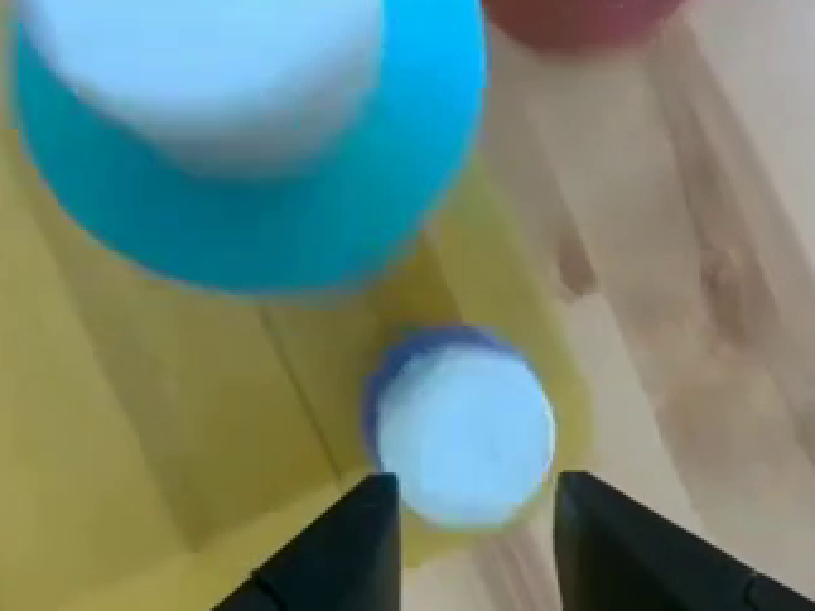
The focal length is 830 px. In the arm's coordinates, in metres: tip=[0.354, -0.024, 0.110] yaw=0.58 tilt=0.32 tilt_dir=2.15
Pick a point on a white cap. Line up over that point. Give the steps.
White cap: at (463, 407)
Where the gripper would land: (486, 494)
Error right in the picture ≈ -0.003 m
Error up in the picture ≈ 0.013 m
Picture right, in the arm's axes = (cos(yaw), sin(yaw)) = (cos(0.58), sin(0.58)) = (0.836, 0.548)
Picture up, in the arm's axes = (-sin(yaw), cos(yaw)) = (-0.548, 0.836)
Move = error right × picture right + error up × picture up = -0.003 × (0.836, 0.548) + 0.013 × (-0.548, 0.836) = (-0.010, 0.009) m
Target = tip + move = (0.354, -0.024) + (-0.010, 0.009) = (0.344, -0.015) m
Length of the move = √((-0.010)² + 0.009²) = 0.013 m
Already lined up (within 0.02 m)? 0.013 < 0.02, so yes
